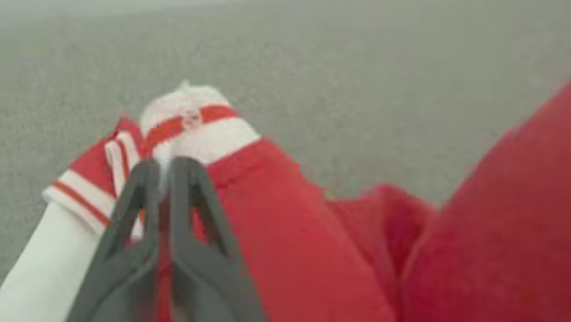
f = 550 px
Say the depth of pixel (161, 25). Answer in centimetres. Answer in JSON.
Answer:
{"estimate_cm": 32.3}
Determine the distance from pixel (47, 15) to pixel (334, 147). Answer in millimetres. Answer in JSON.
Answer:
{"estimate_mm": 310}
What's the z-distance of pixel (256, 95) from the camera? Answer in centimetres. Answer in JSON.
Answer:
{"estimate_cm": 28.0}
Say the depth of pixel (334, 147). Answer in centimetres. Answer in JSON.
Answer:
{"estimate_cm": 26.7}
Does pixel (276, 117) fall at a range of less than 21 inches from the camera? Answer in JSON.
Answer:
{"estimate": true}
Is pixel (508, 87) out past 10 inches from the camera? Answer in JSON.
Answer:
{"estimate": true}
